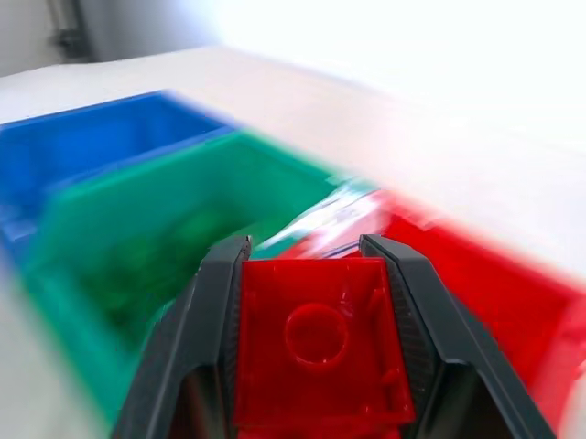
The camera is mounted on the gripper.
nearer of the surface at (564, 307) and the red block at pixel (320, 352): red block at pixel (320, 352)
the surface at (208, 279) observed depth (cm): 7.2
the surface at (345, 372) depth (from camera) (cm): 7.2
depth of the surface at (109, 184) (cm): 21.5
